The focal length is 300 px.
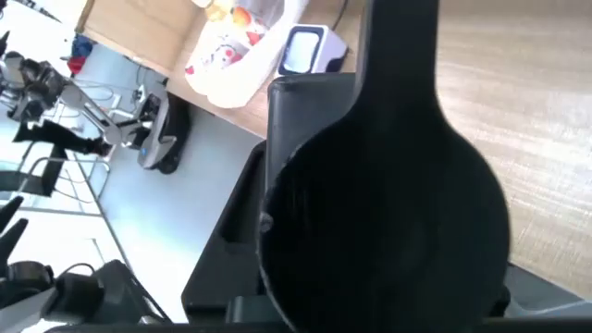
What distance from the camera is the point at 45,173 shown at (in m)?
2.755

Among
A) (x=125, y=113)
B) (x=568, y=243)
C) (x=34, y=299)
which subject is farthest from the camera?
(x=125, y=113)

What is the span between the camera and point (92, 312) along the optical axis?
541 millimetres

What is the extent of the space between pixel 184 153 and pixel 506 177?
84.06 inches

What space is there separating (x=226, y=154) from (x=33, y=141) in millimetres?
1946

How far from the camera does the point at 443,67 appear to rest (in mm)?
409

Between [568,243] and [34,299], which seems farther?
[34,299]

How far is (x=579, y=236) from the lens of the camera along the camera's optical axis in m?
0.280

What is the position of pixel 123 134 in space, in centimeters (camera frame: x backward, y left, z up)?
(-202.2, 115.7, 20.0)

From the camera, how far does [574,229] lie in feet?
0.929

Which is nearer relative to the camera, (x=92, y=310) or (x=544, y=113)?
(x=544, y=113)

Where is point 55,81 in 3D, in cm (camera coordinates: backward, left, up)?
(-159.7, 127.8, 43.9)

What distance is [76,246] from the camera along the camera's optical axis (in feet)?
8.424

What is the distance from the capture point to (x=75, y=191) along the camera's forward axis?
2.962 metres

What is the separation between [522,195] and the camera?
1.034ft

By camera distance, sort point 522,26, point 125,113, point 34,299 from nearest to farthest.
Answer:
point 522,26 < point 34,299 < point 125,113

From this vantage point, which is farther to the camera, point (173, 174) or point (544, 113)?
point (173, 174)

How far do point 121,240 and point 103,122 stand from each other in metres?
1.043

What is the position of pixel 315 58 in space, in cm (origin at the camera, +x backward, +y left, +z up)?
(-49.0, -3.3, 17.1)

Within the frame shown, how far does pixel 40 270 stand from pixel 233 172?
128.7cm

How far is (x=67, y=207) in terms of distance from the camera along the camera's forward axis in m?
2.783

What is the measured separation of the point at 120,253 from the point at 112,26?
2.058 metres

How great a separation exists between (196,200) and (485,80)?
1.822 metres
